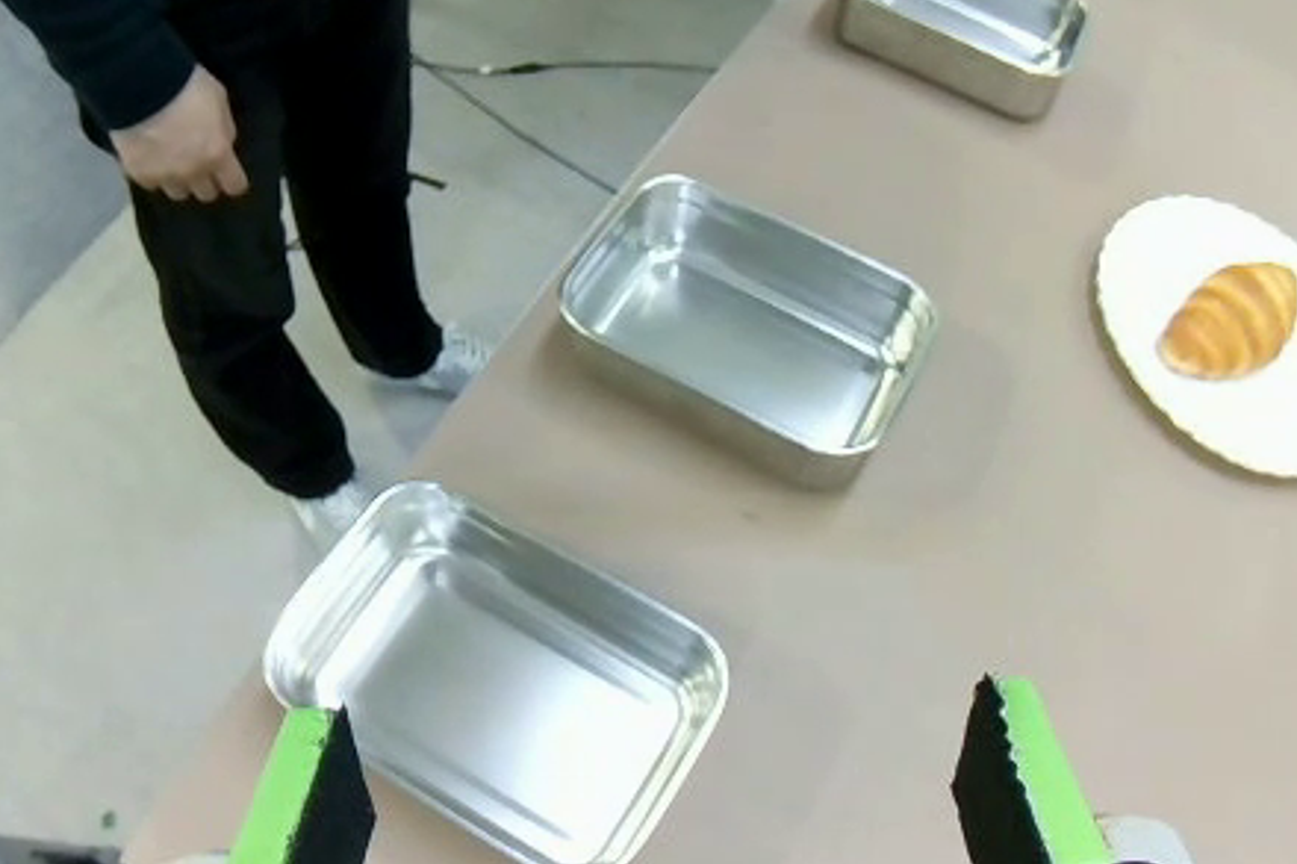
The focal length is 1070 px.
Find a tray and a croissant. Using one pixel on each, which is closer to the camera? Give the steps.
Tray: pixel (535, 700), depth: about 50.0 cm
Croissant: pixel (1236, 319), depth: about 58.2 cm
Comparison: 50.0 < 58.2
Closer to the camera: tray
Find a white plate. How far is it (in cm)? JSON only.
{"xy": [1295, 420], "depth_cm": 57.9}
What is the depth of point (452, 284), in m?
1.743
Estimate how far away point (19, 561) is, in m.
1.499
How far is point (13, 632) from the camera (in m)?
1.444
